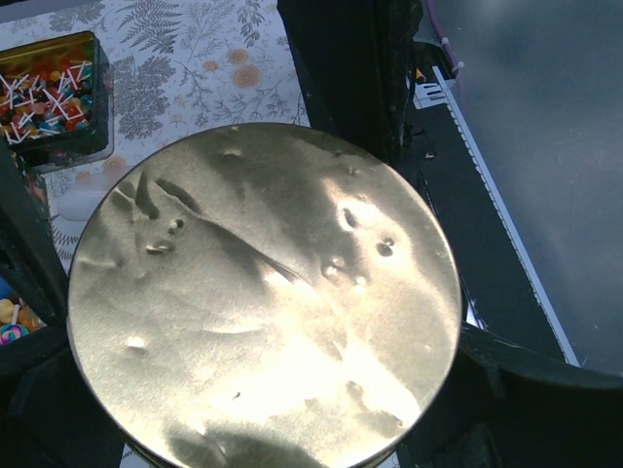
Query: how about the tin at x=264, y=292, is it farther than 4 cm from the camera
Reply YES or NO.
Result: YES
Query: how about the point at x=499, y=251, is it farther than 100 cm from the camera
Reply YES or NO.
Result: NO
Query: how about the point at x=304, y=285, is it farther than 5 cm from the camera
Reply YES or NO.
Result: YES
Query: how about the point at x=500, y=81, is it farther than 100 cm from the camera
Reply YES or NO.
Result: NO
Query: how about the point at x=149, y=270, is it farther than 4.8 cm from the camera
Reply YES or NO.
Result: YES
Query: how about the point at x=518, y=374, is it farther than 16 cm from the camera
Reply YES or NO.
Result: NO
